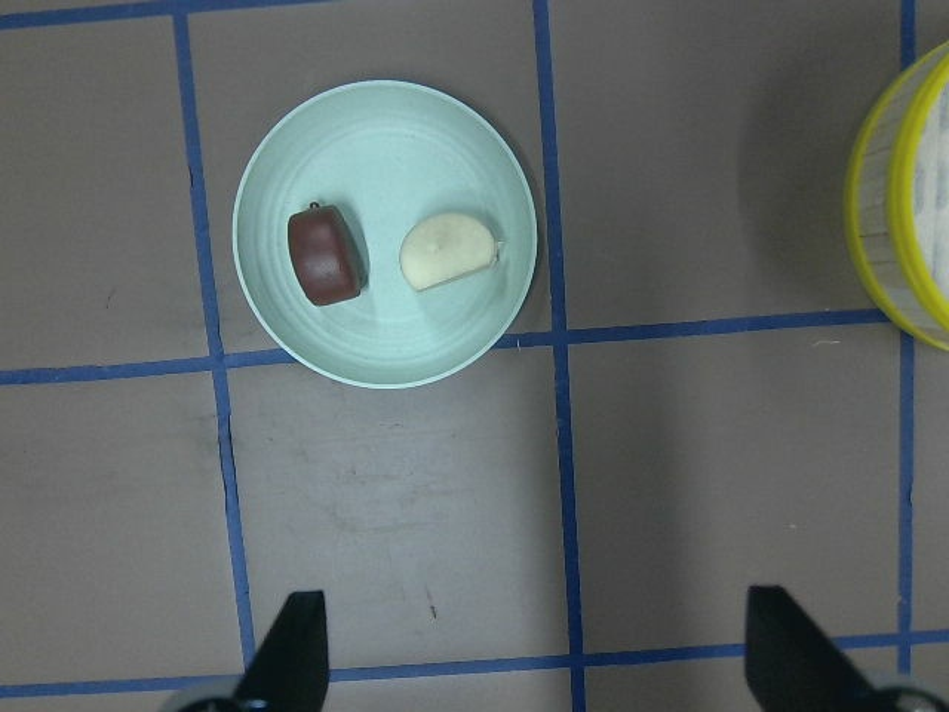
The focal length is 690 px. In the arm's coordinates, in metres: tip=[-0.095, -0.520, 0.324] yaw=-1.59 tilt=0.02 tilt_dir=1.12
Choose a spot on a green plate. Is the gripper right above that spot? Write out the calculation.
Green plate: at (396, 155)
Going straight down, the gripper lands at: (504, 394)
Gap right in the picture ≈ -0.072 m
Gap up in the picture ≈ 0.166 m
Picture right, in the arm's axes = (cos(yaw), sin(yaw)) = (cos(-1.59), sin(-1.59)) = (-0.019, -1.000)
Picture up, in the arm's axes = (-sin(yaw), cos(yaw)) = (1.000, -0.019)
Move = gap right · picture right + gap up · picture up = -0.072 · (-0.019, -1.000) + 0.166 · (1.000, -0.019) = (0.167, 0.069) m
New position = tip + move = (-0.095, -0.520) + (0.167, 0.069) = (0.072, -0.451) m
Length of the move = √(0.167² + 0.069²) = 0.181 m
Lined up (within 0.02 m)? 0.181 ≥ 0.02, so no
